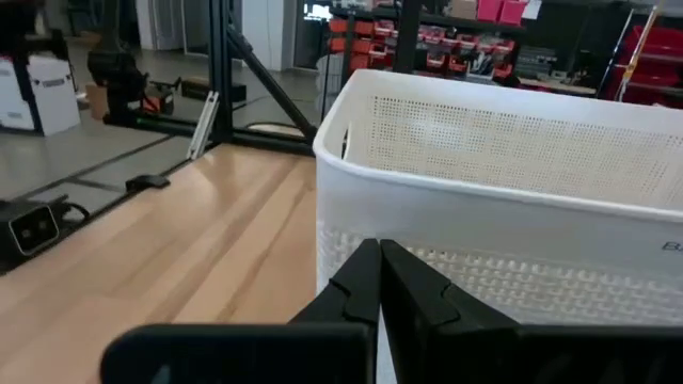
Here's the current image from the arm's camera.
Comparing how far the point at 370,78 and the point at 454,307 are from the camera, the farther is the point at 370,78.
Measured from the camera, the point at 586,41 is 3103 mm away.
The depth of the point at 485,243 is 107 mm.
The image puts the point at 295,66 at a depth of 4714 mm.
